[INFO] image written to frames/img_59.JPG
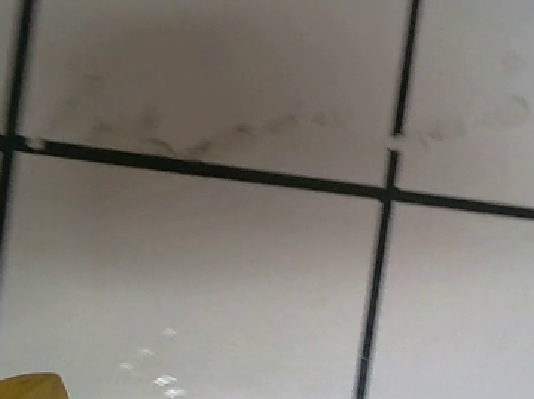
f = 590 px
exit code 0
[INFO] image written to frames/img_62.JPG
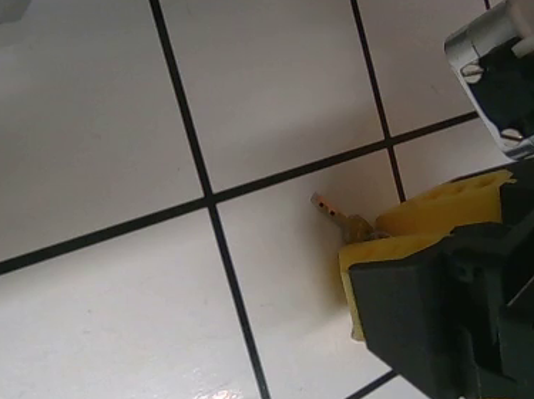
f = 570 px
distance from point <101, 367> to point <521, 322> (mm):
125
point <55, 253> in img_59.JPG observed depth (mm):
155
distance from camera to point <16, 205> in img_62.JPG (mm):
168
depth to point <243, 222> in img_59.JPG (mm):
161
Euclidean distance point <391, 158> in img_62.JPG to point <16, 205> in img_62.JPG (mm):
168
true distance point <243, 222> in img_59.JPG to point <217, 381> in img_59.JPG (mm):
44
